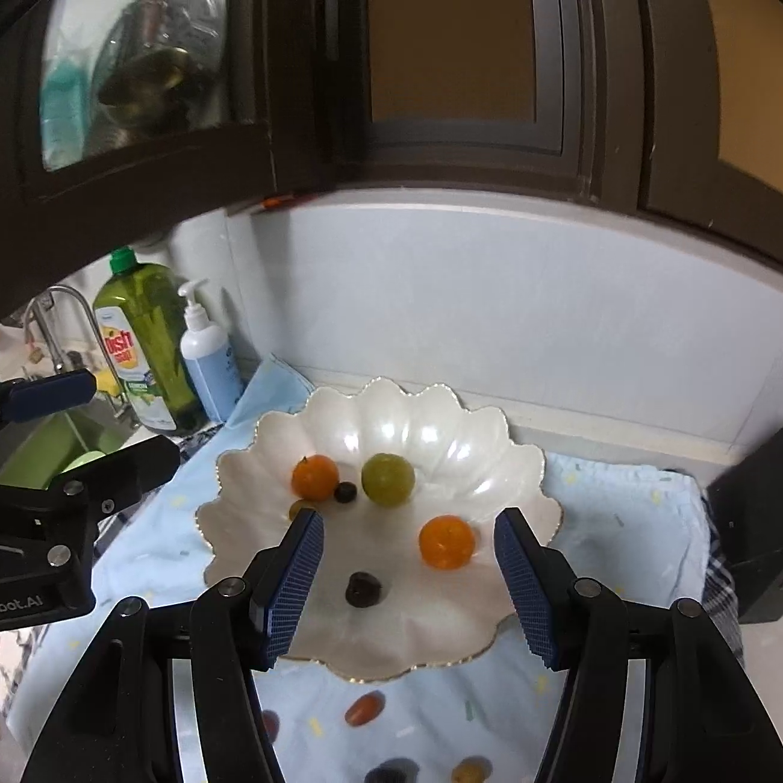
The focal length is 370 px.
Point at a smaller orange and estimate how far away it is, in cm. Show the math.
Pixel: (449, 542)
Edges: (419, 546), (475, 538)
Size in the image = √((475 − 419)² + (546 − 538)²) = 57 px
True size ≈ 4.4 cm
Distance from the camera = focal length × true size ÷ size in the image = 370 × 4.4 ÷ 57 = 28.6 cm
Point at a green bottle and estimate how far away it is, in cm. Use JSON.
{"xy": [137, 305], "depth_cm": 31.4}
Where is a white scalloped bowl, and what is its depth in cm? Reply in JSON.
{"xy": [432, 618], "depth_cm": 24.8}
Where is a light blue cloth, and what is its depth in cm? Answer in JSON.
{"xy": [636, 531], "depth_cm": 29.2}
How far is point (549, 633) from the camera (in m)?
0.065
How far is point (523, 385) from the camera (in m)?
0.359
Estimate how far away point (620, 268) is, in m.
0.254
